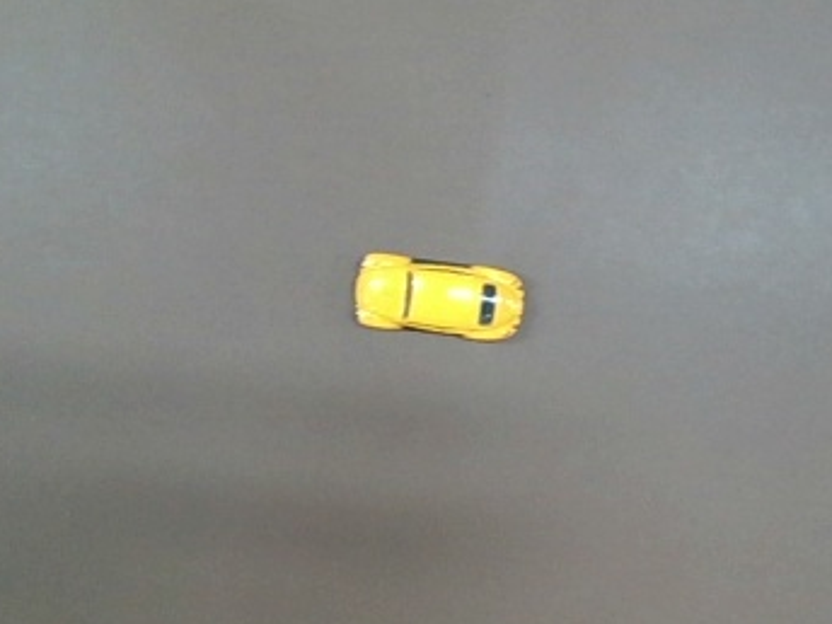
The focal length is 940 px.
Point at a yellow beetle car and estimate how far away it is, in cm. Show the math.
Location: (441, 296)
Edges: (354, 288), (524, 308)
Apparent size = √((524 - 354)² + (308 - 288)²) = 171 px
True size ≈ 10.6 cm
Distance from the camera = focal length × true size / apparent size = 940 × 10.6 / 171 = 58.3 cm
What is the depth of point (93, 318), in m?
0.620
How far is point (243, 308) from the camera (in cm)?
61.5
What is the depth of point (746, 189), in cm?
59.5
